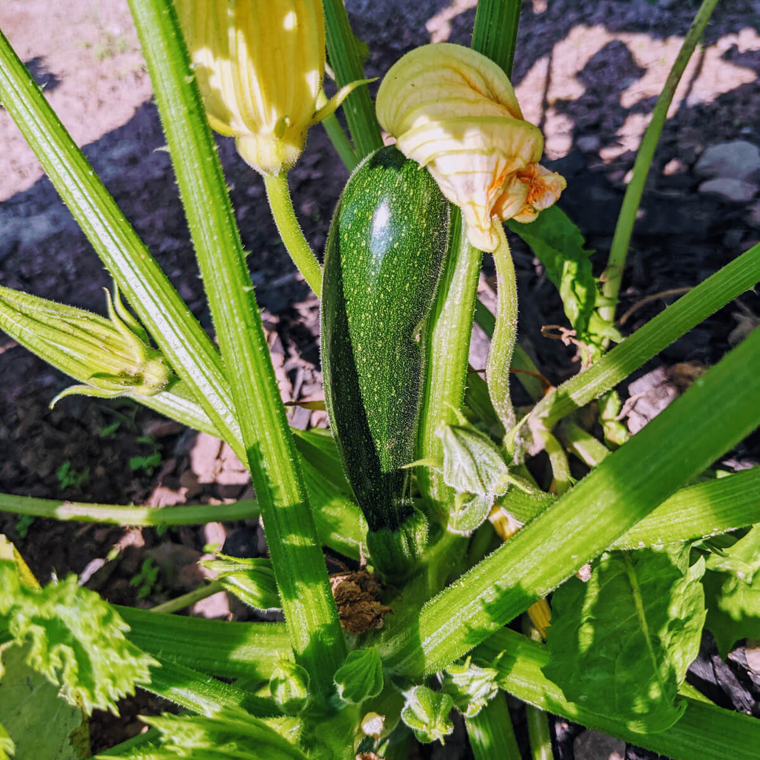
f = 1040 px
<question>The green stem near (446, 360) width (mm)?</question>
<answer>Maybe 17 mm.</answer>
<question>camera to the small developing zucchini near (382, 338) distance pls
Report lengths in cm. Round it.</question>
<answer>Its depth is about 44 cm.</answer>
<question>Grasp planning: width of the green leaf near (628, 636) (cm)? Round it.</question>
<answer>About 7 cm, judging by the image.</answer>
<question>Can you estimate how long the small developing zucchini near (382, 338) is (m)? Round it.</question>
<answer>About 0.18 m.</answer>
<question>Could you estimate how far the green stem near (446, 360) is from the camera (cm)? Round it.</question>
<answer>The green stem near (446, 360) sits about 46 cm away.</answer>
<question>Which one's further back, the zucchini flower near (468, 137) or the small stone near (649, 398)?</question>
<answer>The small stone.</answer>
